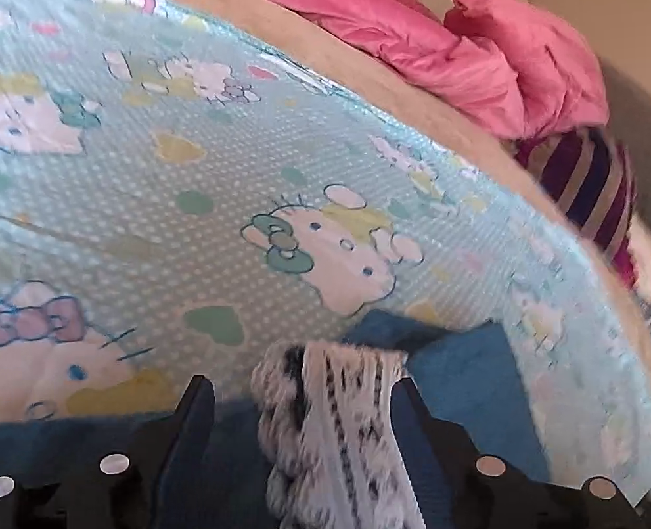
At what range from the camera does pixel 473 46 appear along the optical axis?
736 mm

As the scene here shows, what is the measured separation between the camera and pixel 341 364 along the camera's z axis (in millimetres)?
148

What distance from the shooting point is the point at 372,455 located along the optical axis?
132 mm

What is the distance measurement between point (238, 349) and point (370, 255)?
12.6 cm

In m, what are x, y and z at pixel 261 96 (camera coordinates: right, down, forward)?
(-0.055, -0.150, 0.335)

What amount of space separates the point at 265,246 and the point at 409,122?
397 millimetres

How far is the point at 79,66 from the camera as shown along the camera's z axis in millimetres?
232

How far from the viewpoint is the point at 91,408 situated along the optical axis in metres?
0.116

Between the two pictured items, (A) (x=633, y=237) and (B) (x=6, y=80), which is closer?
(B) (x=6, y=80)

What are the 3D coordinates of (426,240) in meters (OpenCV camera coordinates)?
(0.083, -0.020, 0.323)

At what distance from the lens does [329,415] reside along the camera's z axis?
0.432 feet

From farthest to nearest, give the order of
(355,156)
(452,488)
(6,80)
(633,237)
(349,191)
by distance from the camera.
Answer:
(633,237) → (355,156) → (349,191) → (6,80) → (452,488)

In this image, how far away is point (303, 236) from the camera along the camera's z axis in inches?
9.51

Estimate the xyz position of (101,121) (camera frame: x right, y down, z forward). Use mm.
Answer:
(-135, -90, 210)

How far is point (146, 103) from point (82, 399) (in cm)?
20.8

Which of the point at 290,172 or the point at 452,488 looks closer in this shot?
the point at 452,488

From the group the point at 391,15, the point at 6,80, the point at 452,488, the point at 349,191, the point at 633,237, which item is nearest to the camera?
the point at 452,488

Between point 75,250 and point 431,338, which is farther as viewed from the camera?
point 431,338

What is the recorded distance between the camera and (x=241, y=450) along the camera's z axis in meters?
0.125

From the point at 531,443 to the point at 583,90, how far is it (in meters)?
1.133

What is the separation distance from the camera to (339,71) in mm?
525

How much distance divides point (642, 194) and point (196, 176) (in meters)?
1.564

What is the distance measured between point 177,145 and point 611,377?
1.741 ft
